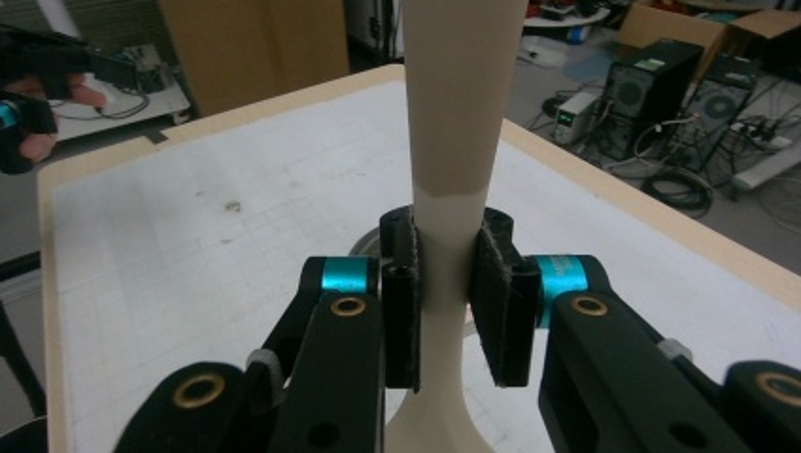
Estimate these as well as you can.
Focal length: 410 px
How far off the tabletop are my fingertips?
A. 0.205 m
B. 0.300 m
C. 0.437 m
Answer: A
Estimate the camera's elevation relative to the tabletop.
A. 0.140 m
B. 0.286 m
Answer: B
